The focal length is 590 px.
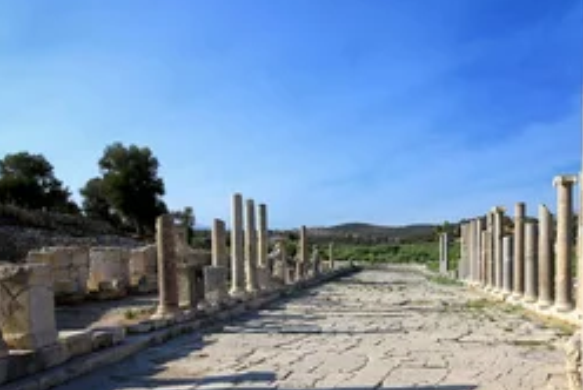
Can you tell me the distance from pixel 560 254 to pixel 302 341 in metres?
6.30

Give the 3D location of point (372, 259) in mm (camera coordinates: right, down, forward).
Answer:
(7960, 6438, 54917)

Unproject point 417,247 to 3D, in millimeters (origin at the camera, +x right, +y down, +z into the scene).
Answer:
(13494, 5861, 60383)

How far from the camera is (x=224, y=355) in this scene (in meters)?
8.65

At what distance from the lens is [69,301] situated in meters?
15.6

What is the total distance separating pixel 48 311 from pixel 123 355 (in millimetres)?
1397

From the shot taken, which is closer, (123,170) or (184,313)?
(184,313)

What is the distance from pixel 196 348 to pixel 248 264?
25.2 feet

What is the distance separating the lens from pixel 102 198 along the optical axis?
159 ft

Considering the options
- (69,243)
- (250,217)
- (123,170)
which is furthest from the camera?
(123,170)

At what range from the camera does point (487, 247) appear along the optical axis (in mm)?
21546

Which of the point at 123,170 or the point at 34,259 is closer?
the point at 34,259

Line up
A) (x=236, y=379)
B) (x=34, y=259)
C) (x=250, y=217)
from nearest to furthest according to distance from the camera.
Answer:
1. (x=236, y=379)
2. (x=34, y=259)
3. (x=250, y=217)

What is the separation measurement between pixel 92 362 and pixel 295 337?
370cm

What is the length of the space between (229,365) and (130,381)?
1333 mm

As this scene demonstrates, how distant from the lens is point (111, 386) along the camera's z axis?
693 centimetres

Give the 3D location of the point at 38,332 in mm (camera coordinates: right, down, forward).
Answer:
(-3032, 1746, 7459)

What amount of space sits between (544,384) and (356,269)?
33682 millimetres

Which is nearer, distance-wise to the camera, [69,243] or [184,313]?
[184,313]

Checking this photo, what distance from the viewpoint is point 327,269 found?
33.2m

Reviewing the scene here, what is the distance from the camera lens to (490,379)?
21.3 feet

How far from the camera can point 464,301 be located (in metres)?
17.0

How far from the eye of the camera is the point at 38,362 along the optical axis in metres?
7.19
